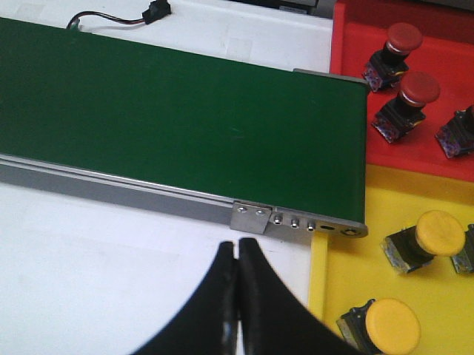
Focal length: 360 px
How should the jaws travel relative to themselves to get to the yellow button at pixel column 392, row 325?
=> 10.8 centimeters to the right, 12.1 centimeters down and 10.1 centimeters forward to reach the yellow button at pixel column 392, row 325.
Which way should the end effector shift to line up with the yellow tray at pixel column 352, row 273, left or right?
=> I'd say right.
the red button at pixel column 405, row 37 relative to the jaws, all three axes please
=> 18.0 centimeters to the right, 6.6 centimeters up and 31.1 centimeters forward to reach the red button at pixel column 405, row 37.
How far must the jaws travel forward to reach the level of the yellow tray at pixel column 352, row 273?
=> 18.9 centimeters more.
Looking at the wrist camera feed, what's the up/down separation between the yellow tray at pixel column 352, row 273 and the gripper's pointing line?
=> Jog 14.3 centimeters down.
